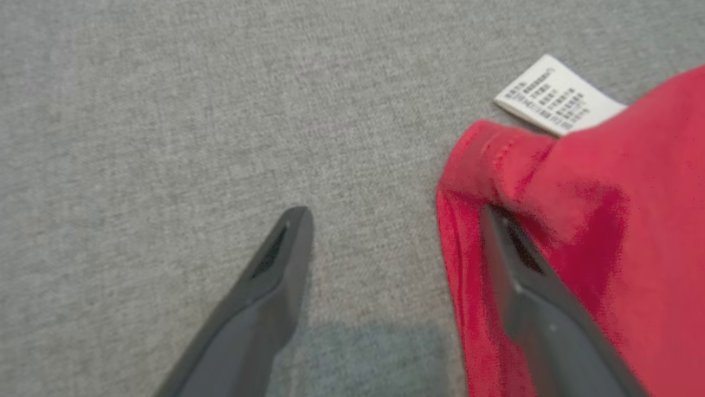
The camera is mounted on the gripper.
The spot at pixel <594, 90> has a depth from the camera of five inches.
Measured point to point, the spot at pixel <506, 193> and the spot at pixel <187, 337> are three inches apart.
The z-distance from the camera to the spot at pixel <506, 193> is four inches.
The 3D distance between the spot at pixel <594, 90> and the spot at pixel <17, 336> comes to six inches.
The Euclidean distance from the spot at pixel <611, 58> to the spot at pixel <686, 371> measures four inches.
